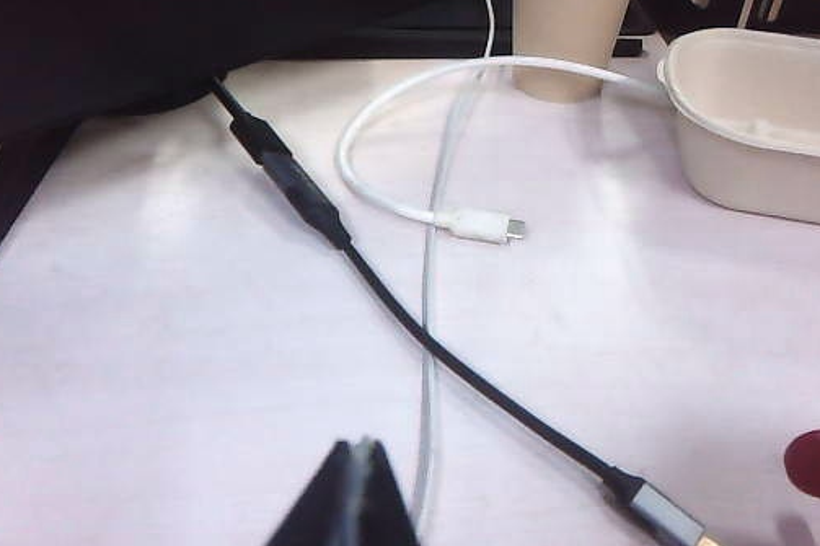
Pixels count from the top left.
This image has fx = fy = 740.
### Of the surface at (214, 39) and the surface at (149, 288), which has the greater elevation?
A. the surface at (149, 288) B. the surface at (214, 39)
B. the surface at (214, 39)

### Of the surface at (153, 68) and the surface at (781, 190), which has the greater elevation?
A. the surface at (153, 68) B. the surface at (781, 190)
A. the surface at (153, 68)

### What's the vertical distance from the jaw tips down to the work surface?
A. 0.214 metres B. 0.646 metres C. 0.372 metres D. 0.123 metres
D. 0.123 metres

